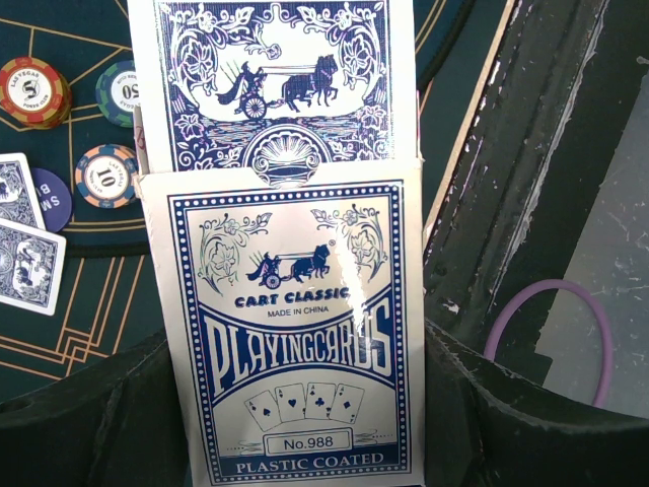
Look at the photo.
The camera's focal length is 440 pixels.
Query: How far are the surface at [8, 238] and the deck @ [270, 82] from each other?
(A) 59 centimeters
(B) 30 centimeters
Result: B
Query: Check whether the distance from the camera to the deck @ [270, 82] is below 20 centimeters.
(A) Yes
(B) No
Result: A
Query: Could you estimate how far the blue-and-white card box @ [289, 336] is from the camera?
(A) 11 centimeters
(B) 23 centimeters
(C) 7 centimeters
(D) 16 centimeters
Result: A
Query: Tell me if the surface at [217, 237] is nearer to the camera than 4.1 centimeters.
(A) No
(B) Yes
Result: A
